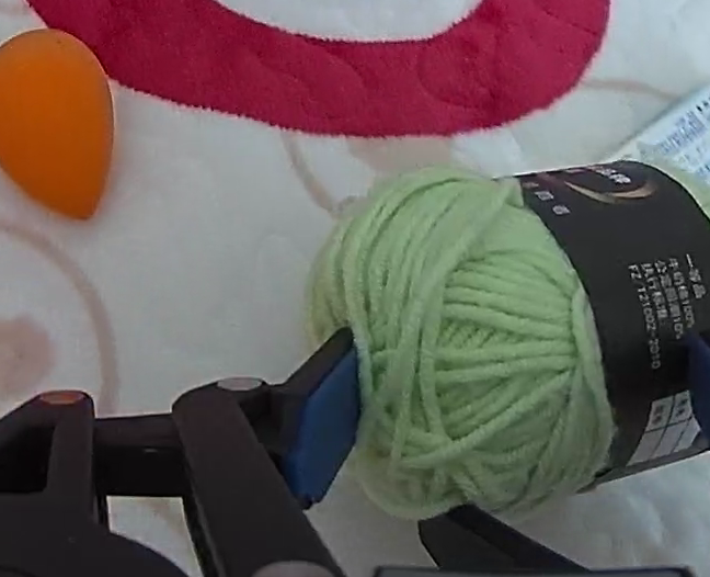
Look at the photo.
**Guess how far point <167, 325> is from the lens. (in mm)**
220 millimetres.

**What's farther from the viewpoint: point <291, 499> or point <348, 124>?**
Point <348, 124>.

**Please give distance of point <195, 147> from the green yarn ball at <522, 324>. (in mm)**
132 millimetres.

